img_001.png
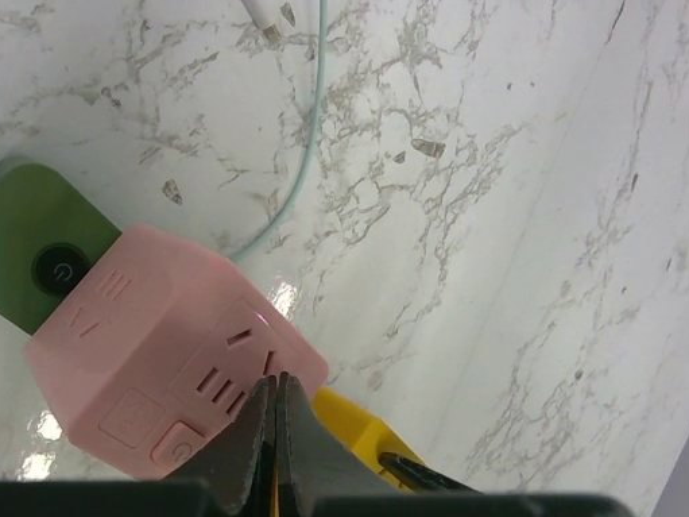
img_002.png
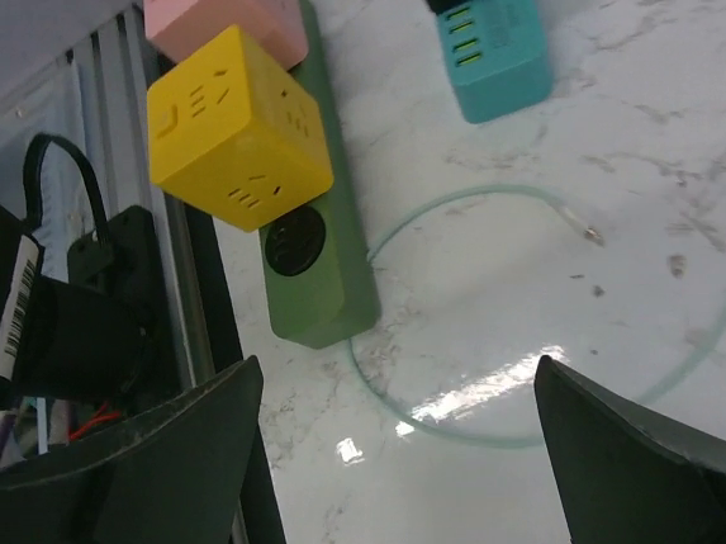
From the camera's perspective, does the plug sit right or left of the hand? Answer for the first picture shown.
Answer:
left
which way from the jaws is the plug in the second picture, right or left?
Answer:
right
